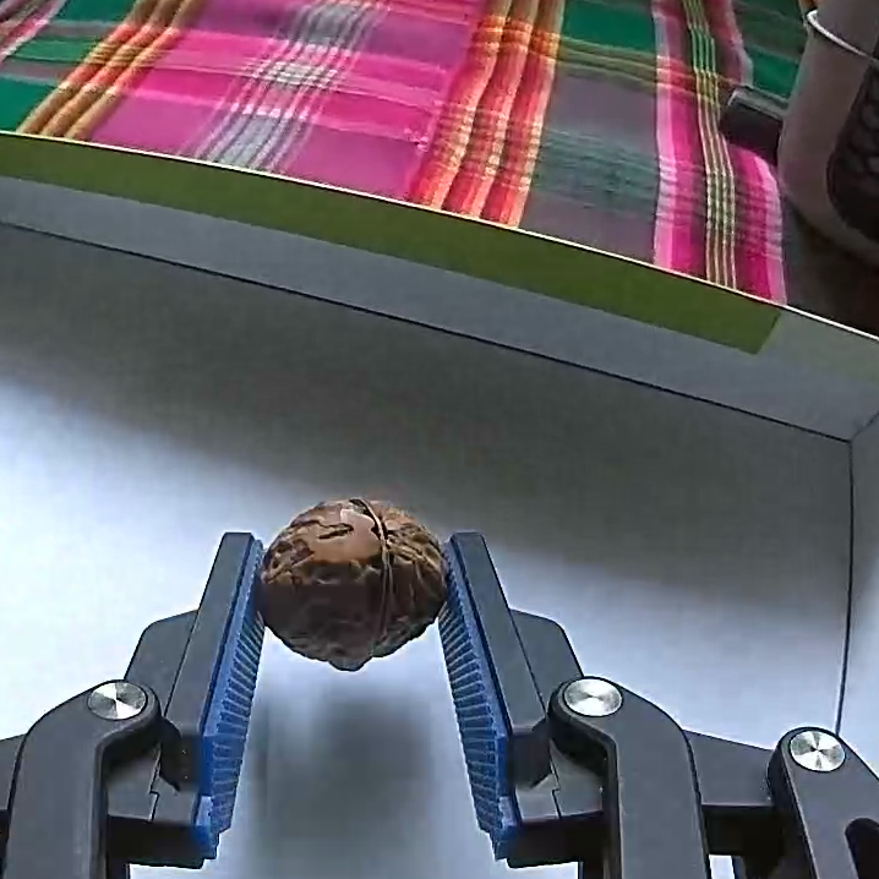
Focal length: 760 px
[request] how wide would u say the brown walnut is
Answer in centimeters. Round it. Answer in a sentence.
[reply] The brown walnut is roughly 3 centimeters across.
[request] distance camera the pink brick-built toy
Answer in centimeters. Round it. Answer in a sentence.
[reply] This photo doesn't show any pink brick-built toy.
